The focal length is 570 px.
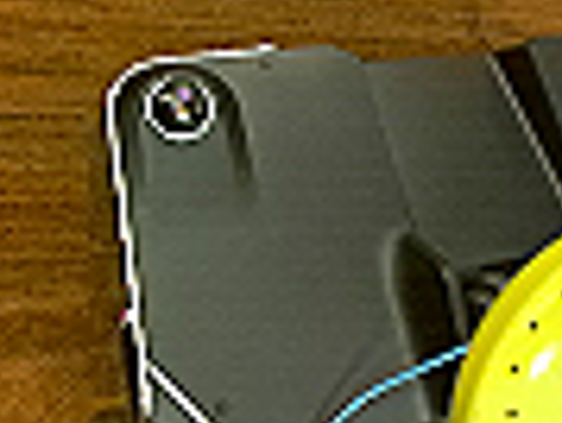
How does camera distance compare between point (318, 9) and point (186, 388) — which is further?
point (318, 9)

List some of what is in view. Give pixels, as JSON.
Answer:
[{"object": "thin blue cable", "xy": [369, 394]}]

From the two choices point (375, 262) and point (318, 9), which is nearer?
point (375, 262)

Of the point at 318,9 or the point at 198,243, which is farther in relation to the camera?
the point at 318,9

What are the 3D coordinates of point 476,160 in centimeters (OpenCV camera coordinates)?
(19.1, -4.9, 54.0)

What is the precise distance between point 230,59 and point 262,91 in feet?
0.125

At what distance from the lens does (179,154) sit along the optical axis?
1.513 feet

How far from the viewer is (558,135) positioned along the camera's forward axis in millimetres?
535

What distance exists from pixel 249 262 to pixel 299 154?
0.101 meters

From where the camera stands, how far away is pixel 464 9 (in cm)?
72.5

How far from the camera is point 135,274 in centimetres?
42.6

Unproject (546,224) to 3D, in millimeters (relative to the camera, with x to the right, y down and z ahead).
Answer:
(253, 12, 521)

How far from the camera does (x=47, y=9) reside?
67.9cm

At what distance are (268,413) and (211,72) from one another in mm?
272

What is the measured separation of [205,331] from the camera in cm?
41.7

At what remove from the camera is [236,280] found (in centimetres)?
43.3

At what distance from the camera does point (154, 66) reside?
481 mm

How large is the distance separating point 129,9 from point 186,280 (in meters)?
0.395
